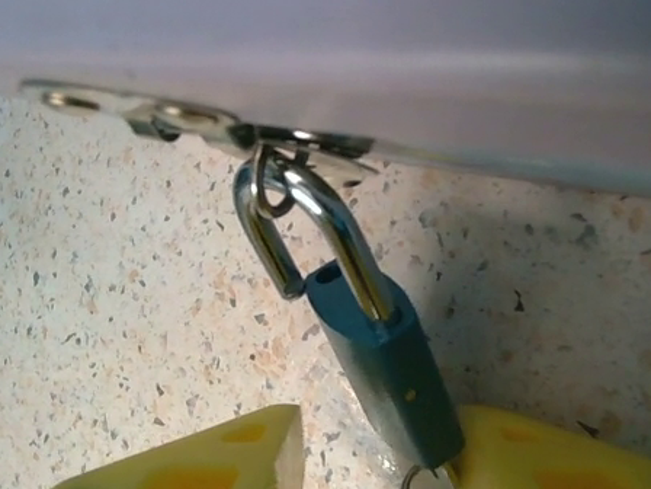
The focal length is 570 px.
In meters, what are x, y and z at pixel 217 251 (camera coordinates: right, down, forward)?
(-0.024, 0.001, 0.133)

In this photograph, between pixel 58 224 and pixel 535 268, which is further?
pixel 58 224

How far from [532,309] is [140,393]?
0.101m

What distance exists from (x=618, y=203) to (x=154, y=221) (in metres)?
0.108

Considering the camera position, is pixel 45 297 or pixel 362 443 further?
pixel 45 297

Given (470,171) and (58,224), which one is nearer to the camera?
(470,171)

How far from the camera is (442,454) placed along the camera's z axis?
0.256 feet

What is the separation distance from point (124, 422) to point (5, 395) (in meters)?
0.059

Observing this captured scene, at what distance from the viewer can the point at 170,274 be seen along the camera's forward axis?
142 mm

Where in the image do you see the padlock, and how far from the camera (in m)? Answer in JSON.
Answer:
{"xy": [377, 347], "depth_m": 0.068}

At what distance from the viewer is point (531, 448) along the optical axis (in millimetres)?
73

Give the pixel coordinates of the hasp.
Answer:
(268, 138)

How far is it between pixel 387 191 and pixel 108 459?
0.105 metres

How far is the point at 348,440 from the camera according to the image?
0.110 m

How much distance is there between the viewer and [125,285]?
152mm

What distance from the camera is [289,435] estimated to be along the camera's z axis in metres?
0.082

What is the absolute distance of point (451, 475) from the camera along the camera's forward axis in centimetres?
8.9

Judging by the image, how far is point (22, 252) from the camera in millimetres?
183

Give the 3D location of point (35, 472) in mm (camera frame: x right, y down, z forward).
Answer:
(-83, 66, 173)
